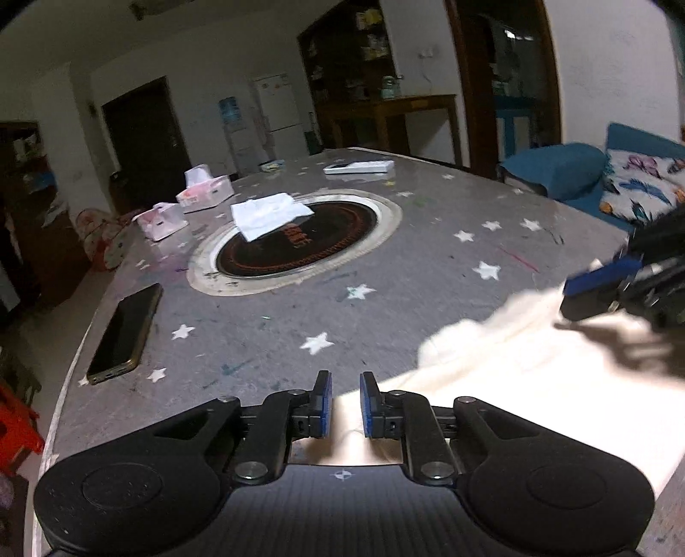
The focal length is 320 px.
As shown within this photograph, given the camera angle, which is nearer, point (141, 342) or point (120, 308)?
point (141, 342)

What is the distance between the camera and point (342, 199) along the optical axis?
527 millimetres

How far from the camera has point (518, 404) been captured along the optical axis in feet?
0.477

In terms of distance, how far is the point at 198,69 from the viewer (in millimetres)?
3297

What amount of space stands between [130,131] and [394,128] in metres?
3.650

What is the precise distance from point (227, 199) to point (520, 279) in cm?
68.0

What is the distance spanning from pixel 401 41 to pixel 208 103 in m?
2.939

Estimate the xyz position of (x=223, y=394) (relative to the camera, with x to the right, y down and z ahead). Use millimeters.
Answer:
(-90, 68, 217)

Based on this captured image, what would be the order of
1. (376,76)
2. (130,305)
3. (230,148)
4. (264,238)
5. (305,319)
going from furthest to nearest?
1. (230,148)
2. (376,76)
3. (264,238)
4. (130,305)
5. (305,319)

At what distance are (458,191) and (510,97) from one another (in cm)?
304.4

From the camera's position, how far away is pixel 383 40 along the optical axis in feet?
7.844

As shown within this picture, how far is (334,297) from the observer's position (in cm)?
28.8

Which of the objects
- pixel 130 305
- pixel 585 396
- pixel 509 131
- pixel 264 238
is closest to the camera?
pixel 585 396

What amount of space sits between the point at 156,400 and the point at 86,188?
416.0 centimetres

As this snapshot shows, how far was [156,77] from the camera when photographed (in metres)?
3.081

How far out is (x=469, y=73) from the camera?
1.791m

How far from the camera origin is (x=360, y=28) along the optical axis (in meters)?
2.511

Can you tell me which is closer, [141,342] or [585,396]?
[585,396]

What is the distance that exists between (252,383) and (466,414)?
0.570ft

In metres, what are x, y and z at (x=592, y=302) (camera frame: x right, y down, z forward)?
(0.148, 0.000, 0.148)

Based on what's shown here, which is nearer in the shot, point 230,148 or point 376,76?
point 376,76

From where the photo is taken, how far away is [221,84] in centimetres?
355.2

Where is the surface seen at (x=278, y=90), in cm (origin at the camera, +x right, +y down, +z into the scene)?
(-91.1, -290.0, 361.6)
